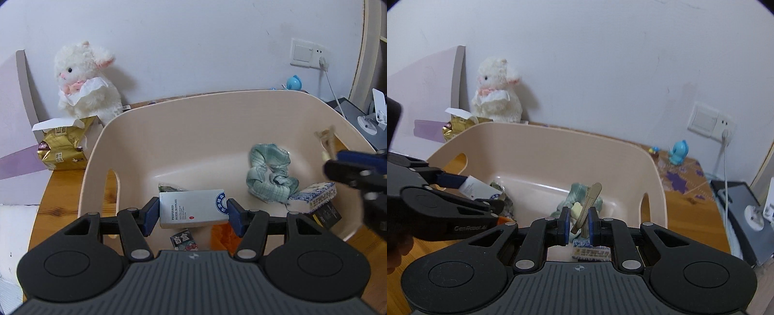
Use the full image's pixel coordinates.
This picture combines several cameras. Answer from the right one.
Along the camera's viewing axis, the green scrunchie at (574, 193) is 26.9 cm out.
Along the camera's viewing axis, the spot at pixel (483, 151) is 29.1 cm out.
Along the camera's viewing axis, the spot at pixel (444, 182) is 16.8 cm out.
